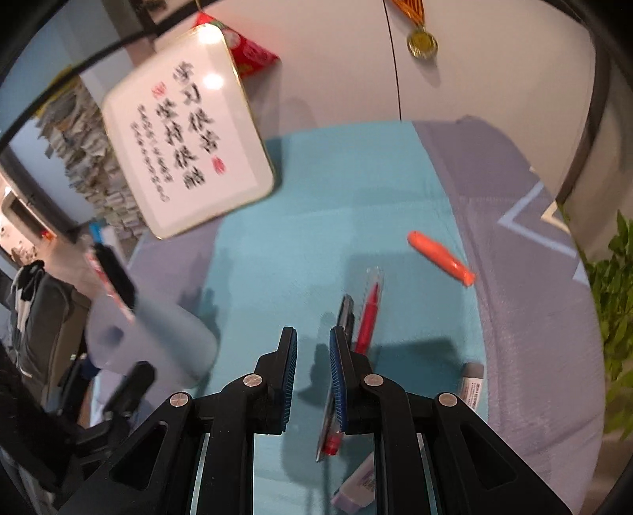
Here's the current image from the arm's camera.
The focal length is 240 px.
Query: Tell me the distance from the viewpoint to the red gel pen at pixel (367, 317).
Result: 0.170 metres
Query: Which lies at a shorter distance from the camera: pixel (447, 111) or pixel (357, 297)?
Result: Pixel (357, 297)
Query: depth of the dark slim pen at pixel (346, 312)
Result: 0.177 metres
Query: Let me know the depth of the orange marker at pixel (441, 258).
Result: 0.175 metres
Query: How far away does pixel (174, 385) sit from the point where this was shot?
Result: 0.165 metres
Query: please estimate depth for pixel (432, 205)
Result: 0.211 metres
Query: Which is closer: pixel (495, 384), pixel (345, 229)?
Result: Pixel (495, 384)
